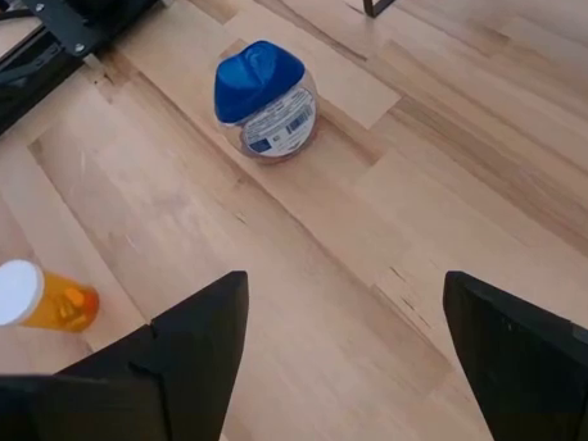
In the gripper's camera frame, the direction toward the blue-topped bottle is up.
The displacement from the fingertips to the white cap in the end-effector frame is 21 centimeters to the left, 9 centimeters down and 15 centimeters forward.
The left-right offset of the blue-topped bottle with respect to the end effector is 4 centimeters to the left.
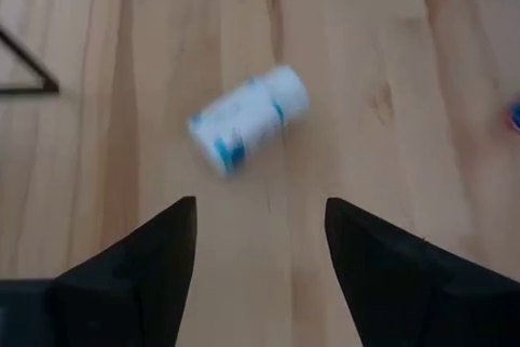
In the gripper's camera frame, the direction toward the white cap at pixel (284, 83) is up.
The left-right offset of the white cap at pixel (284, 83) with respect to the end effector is 2 centimeters to the right.
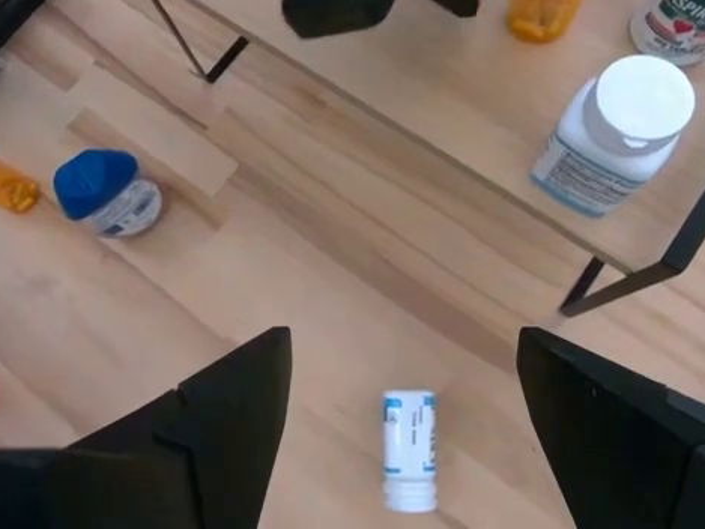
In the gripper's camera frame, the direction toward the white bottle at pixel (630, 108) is up.
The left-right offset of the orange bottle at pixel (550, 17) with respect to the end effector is 10 centimeters to the right.
